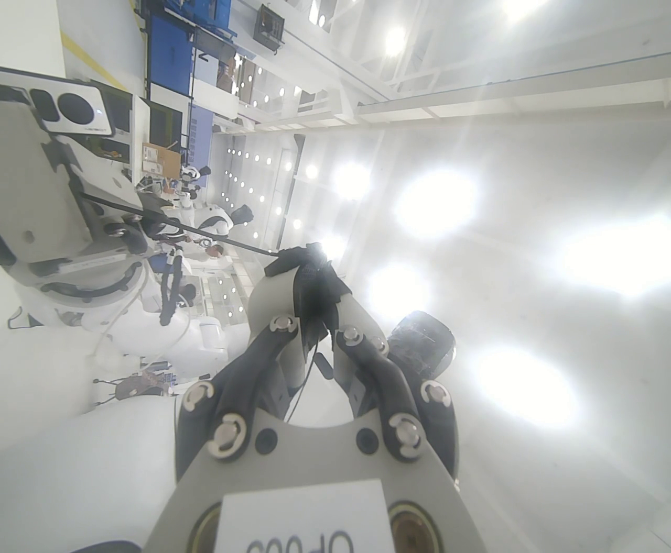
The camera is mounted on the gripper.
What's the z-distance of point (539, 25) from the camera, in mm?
Around 2805mm.
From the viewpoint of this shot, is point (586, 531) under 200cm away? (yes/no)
No.
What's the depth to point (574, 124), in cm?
Around 262.2cm.
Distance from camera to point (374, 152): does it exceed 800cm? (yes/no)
No.
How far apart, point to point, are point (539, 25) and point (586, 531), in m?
Around 6.014m.
